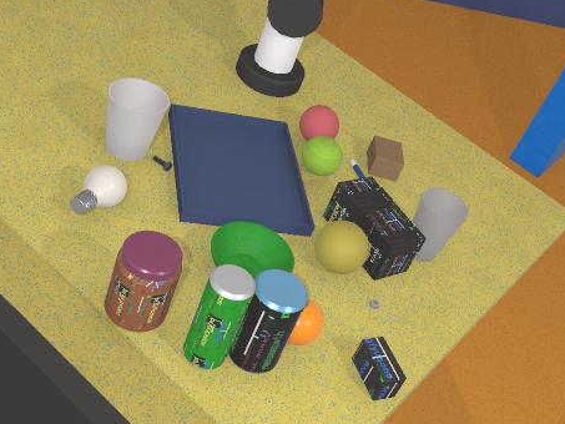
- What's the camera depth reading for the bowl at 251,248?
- That's 1.18 m.
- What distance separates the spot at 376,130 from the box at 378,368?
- approx 0.59 m
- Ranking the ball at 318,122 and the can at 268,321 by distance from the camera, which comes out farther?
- The ball, it's more distant.
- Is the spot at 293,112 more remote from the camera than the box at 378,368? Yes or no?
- Yes
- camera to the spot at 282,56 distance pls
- The depth is 1.47 m.
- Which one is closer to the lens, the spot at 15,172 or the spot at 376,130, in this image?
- Pretty sure it's the spot at 15,172.
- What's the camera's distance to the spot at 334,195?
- Its depth is about 1.27 m.
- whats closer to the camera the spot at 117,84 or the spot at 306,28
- The spot at 117,84, by the look of it.
